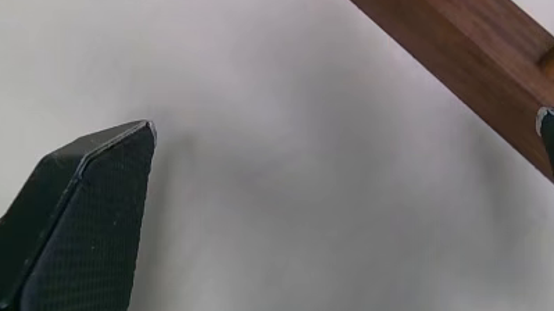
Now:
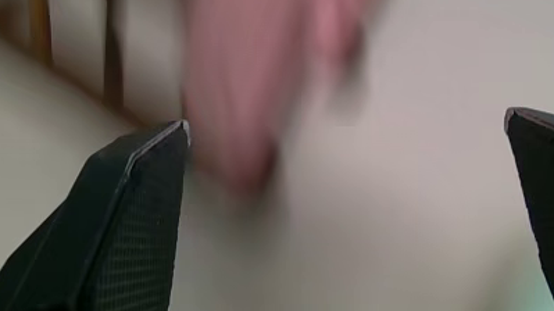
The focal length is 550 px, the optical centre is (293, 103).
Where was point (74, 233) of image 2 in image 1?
on the gripper
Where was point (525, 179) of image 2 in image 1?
on the gripper
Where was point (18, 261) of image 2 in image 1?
on the gripper
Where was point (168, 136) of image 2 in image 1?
on the gripper
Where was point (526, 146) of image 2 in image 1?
on the gripper
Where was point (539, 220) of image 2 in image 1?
on the gripper
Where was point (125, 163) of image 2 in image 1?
on the gripper
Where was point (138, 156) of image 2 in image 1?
on the gripper
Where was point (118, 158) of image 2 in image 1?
on the gripper
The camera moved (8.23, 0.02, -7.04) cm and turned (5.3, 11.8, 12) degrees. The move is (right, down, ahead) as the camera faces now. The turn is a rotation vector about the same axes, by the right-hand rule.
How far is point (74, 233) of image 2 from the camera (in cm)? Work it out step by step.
Match in image 1: it moves with the camera, so can't triangulate
Estimated depth ≈ 6.5 cm
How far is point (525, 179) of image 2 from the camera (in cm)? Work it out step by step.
Match in image 1: it moves with the camera, so can't triangulate
Estimated depth ≈ 9.8 cm
